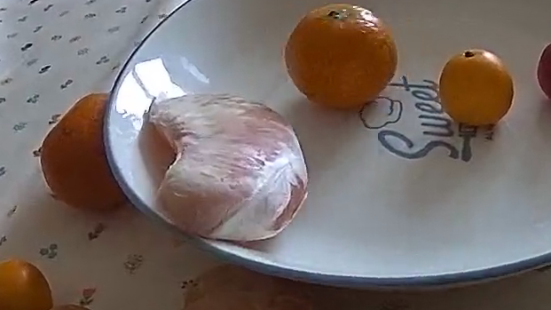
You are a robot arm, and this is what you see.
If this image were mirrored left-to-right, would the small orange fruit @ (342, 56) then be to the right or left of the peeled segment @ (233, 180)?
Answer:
left
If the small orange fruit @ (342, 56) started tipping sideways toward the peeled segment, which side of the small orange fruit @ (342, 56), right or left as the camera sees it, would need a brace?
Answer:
left
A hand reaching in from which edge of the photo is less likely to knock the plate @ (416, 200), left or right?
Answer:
left
